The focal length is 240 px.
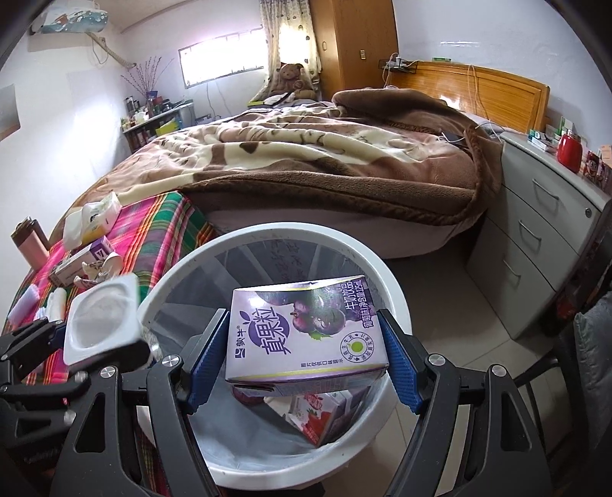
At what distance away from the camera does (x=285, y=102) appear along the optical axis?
193.4cm

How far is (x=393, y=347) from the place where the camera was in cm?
8.6

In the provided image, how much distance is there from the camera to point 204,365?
7.7 cm

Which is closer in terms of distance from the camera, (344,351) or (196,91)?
(344,351)

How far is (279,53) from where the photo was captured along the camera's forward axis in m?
1.75

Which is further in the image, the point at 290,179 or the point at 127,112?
the point at 127,112

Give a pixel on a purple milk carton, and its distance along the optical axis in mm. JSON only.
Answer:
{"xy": [306, 332], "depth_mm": 97}

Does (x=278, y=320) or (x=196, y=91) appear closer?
(x=278, y=320)

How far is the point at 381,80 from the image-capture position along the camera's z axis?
4.770ft

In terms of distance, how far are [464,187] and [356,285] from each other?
582 millimetres

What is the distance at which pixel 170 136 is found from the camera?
4.173 feet

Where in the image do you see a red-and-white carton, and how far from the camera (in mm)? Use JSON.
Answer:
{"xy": [317, 416], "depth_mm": 162}

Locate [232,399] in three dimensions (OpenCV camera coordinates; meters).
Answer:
(-0.077, 0.165, 0.222)

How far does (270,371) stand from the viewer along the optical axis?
8.7 centimetres

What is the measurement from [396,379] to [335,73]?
7.131 ft

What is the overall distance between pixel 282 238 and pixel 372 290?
109 mm

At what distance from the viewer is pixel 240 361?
0.296ft

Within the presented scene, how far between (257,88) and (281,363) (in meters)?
2.74

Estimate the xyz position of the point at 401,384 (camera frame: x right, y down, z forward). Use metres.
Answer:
(0.039, 0.050, 0.075)
